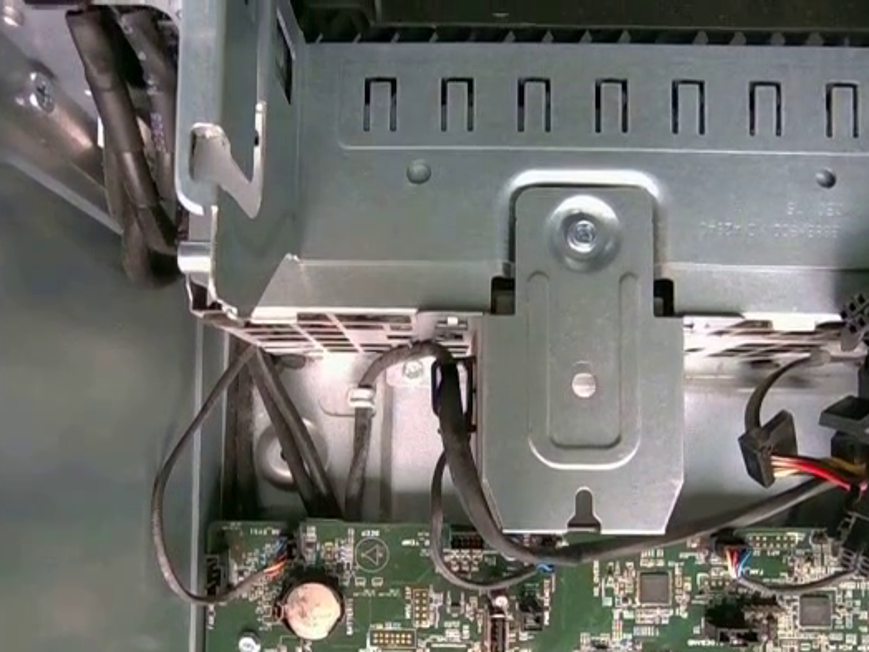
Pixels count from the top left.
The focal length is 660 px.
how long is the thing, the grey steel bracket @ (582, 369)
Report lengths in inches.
3.2
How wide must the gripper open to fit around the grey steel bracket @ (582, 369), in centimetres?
4.9
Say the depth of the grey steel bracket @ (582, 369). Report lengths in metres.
0.157
